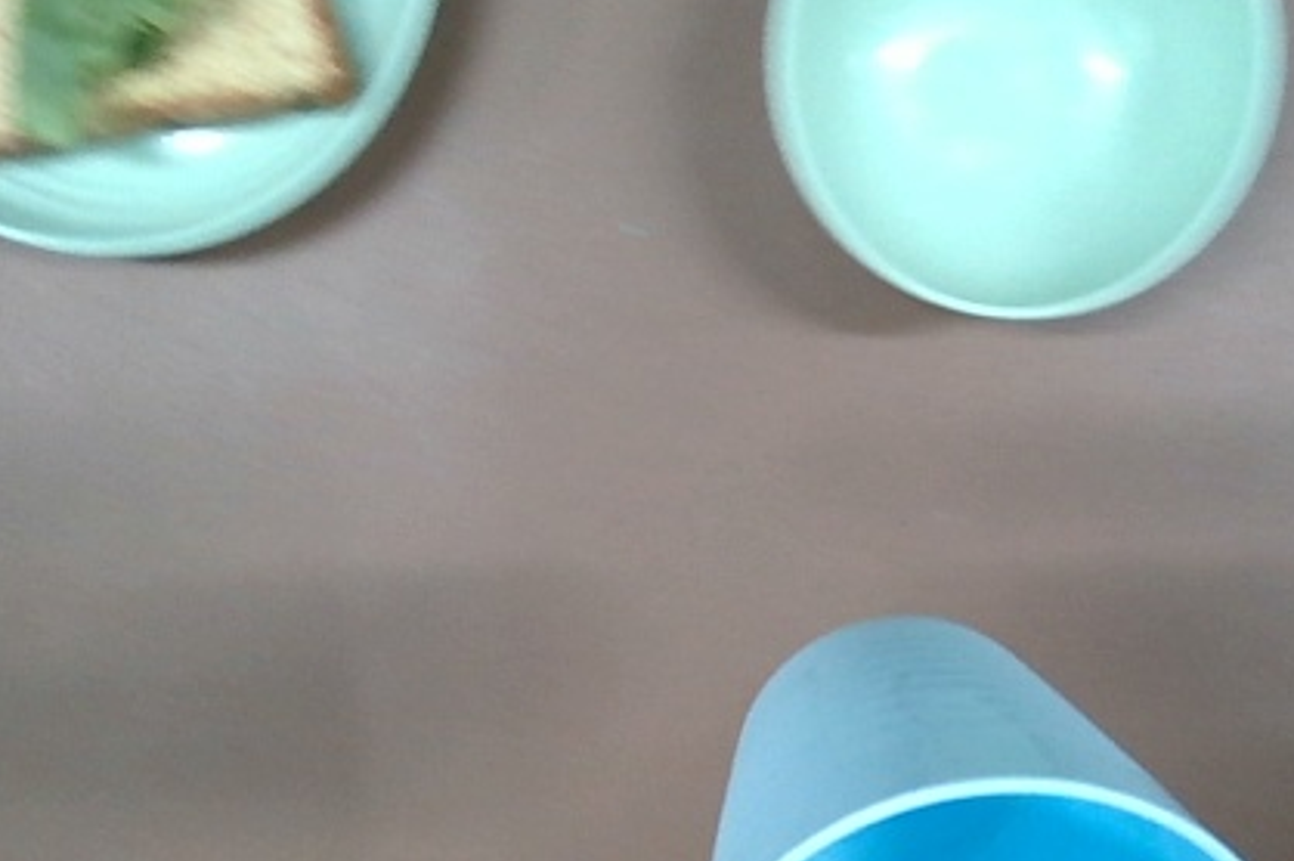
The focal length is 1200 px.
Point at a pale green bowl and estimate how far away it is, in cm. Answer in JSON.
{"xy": [1029, 54], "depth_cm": 36.1}
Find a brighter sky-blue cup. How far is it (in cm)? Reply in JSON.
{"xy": [908, 751], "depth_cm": 14.2}
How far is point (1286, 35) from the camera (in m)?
0.37
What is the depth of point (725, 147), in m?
0.37
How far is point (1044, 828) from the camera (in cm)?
21.0
